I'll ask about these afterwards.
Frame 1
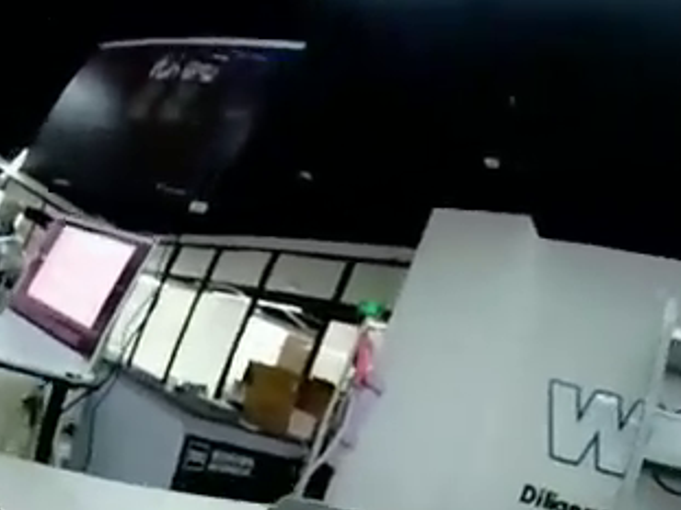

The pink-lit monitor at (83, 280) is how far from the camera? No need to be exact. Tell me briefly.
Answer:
Approximately 0.7 m.
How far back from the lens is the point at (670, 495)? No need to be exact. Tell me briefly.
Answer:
Estimated at 1.7 m.
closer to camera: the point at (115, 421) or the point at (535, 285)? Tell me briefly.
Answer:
It's the point at (115, 421).
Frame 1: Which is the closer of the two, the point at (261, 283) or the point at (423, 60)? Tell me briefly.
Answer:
The point at (423, 60).
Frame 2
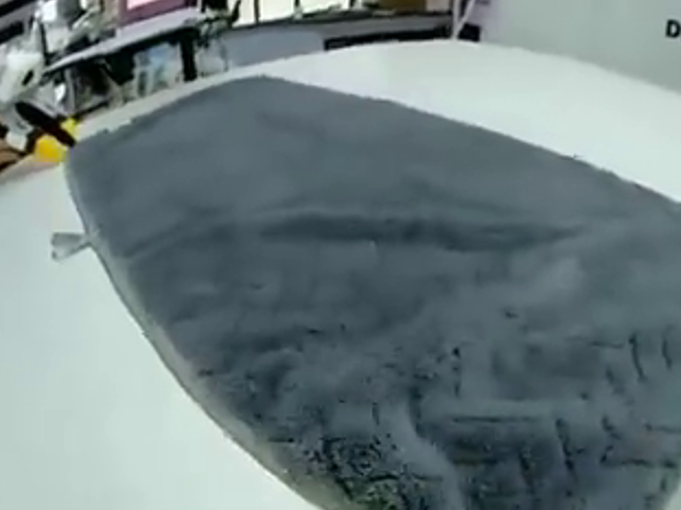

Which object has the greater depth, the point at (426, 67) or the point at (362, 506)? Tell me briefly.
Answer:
That's the point at (426, 67).
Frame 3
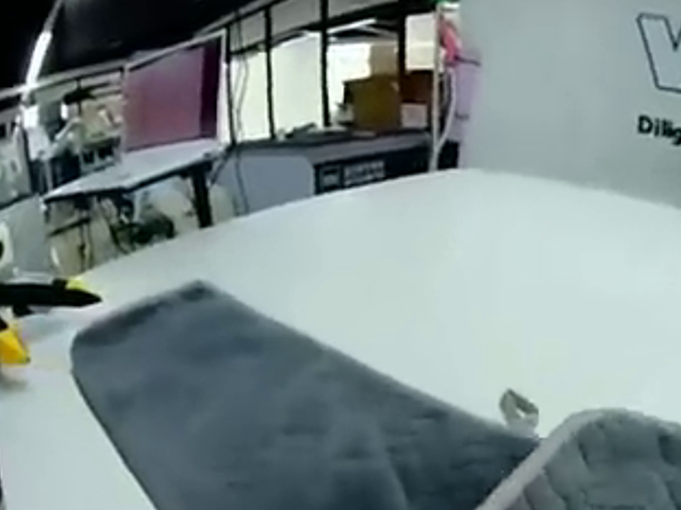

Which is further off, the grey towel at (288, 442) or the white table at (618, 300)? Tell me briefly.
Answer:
I'd go with the white table.
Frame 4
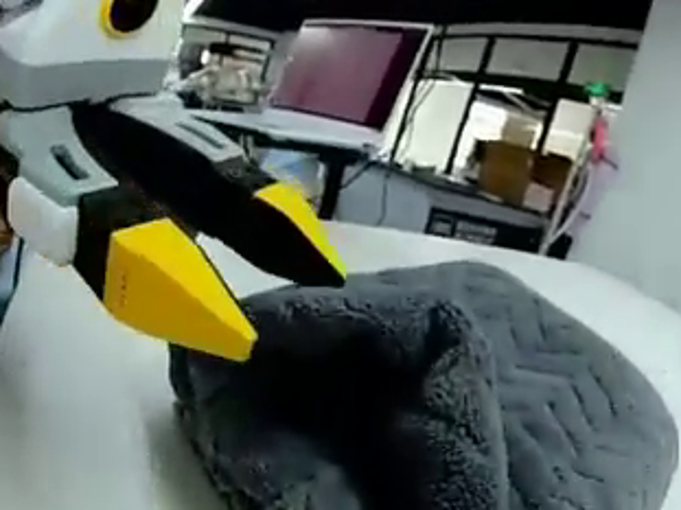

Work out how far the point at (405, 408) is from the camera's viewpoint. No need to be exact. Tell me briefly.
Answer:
0.1 m from the camera.
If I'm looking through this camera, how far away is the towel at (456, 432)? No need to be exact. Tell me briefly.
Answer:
Looks like 0.1 m.
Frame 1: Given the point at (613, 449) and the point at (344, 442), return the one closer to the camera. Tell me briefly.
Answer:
I'd say the point at (613, 449).
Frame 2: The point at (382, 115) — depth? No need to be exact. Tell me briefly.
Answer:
It's roughly 0.4 m from the lens.
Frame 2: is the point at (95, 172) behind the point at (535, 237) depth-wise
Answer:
Yes
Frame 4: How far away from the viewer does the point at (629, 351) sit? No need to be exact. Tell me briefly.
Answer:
Maybe 0.5 m.
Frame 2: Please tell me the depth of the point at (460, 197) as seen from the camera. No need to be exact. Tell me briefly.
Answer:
About 0.3 m from the camera.
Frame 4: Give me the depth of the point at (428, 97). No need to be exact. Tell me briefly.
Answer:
Somewhere near 4.8 m.
